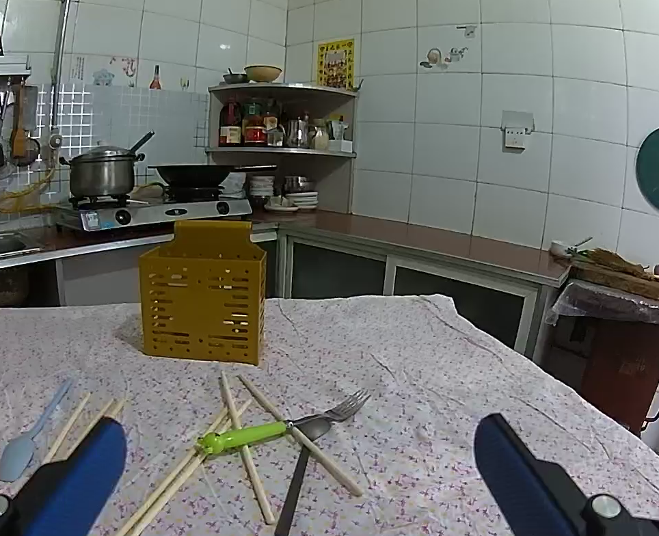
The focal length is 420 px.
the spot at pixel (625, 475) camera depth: 29 centimeters
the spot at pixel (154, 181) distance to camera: 180 centimeters
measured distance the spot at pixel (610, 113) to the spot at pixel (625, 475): 157 centimeters
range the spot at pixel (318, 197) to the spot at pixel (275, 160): 32 centimeters
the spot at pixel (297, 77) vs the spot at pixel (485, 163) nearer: the spot at pixel (485, 163)
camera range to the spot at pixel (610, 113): 133 centimeters
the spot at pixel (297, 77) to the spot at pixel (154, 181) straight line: 106 centimeters
